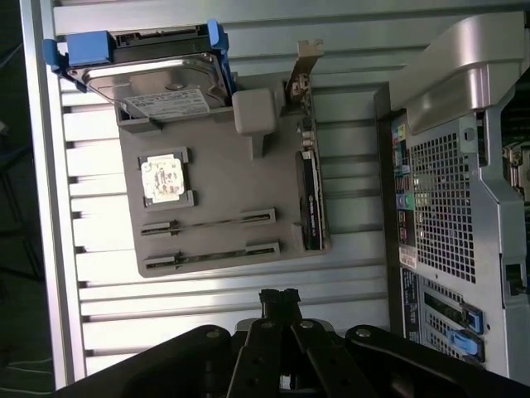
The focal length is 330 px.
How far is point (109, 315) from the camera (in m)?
0.373
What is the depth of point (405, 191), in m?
0.332
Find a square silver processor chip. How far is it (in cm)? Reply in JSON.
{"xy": [162, 176], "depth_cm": 34.6}
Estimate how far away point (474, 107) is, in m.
0.212
